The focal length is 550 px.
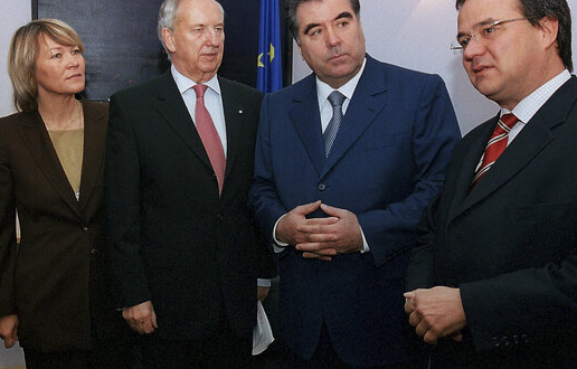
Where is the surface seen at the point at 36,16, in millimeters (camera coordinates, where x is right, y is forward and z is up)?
(-1542, 3179, 1029)

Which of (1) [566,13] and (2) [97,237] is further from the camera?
(2) [97,237]

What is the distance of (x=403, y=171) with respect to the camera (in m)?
1.71

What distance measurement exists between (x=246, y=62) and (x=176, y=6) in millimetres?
1782

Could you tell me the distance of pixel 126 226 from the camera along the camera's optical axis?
177cm

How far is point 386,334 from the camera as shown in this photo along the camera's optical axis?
66.1 inches

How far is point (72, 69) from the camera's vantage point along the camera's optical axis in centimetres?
193

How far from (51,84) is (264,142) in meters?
0.82

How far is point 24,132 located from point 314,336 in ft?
4.10

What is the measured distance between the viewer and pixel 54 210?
1.88 metres

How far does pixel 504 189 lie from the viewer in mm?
1293

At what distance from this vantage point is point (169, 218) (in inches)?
71.1

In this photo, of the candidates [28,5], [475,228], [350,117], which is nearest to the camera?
[475,228]

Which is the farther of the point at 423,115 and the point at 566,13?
the point at 423,115

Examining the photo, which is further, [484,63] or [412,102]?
[412,102]

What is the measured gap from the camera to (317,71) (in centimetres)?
180

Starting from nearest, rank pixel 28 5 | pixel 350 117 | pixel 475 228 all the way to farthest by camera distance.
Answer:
pixel 475 228
pixel 350 117
pixel 28 5

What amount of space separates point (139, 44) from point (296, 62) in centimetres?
118

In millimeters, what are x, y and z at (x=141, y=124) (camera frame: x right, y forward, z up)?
(-498, 1805, 202)

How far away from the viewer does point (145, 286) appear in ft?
5.85

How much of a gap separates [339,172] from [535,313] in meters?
0.67

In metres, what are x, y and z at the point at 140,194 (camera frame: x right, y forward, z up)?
(-0.50, 1.82, -0.03)

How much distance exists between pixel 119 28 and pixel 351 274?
2.46 m
